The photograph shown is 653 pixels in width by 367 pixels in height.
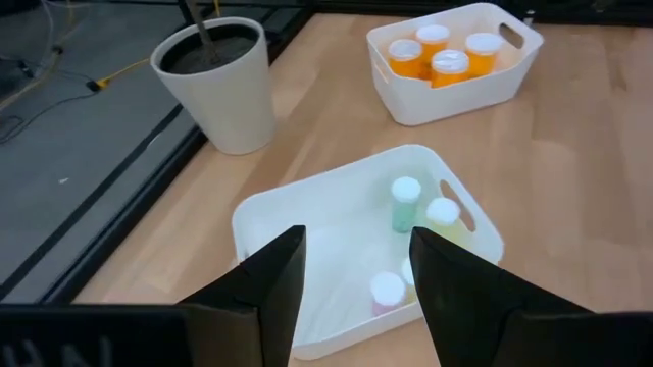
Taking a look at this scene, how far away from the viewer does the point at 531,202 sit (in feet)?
1.169

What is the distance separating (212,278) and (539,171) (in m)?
0.386

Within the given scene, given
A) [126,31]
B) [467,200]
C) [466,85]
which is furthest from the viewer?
[126,31]

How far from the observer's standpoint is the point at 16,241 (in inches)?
61.23

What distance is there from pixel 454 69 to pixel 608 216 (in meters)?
0.233

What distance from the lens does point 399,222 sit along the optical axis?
1.119 feet

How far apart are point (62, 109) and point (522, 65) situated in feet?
9.109

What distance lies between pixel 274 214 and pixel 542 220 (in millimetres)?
276

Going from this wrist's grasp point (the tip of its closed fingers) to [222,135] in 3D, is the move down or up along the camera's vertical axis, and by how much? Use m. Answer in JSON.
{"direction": "up", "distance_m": 0.087}

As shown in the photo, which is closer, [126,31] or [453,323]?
[453,323]

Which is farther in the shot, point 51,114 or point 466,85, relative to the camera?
point 51,114

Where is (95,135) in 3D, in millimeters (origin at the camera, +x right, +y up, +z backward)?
(-1435, 318, -2004)

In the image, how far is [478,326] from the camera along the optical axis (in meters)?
0.067

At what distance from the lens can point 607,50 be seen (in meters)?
0.507

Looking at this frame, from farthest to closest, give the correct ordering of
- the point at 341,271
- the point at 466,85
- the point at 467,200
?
the point at 466,85, the point at 341,271, the point at 467,200

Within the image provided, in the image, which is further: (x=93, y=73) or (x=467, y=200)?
(x=93, y=73)

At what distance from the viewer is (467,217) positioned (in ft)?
0.996

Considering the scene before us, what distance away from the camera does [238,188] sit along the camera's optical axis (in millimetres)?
428

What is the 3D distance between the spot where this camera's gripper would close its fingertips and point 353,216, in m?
0.260

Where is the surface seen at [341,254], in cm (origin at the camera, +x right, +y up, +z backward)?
(1.2, -7.0, -34.6)

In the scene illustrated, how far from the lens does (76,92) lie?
2.343m

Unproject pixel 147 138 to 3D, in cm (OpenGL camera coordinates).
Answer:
(-106.3, 28.5, -191.5)

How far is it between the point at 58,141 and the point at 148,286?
225.6cm

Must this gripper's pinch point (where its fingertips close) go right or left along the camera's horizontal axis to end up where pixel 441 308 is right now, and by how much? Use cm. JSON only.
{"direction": "right", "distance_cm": 1.8}

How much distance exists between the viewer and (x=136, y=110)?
6.933 ft

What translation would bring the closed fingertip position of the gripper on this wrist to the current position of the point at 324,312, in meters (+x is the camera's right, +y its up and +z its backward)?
(-0.014, -0.098, -0.199)

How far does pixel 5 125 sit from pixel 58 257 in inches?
55.17
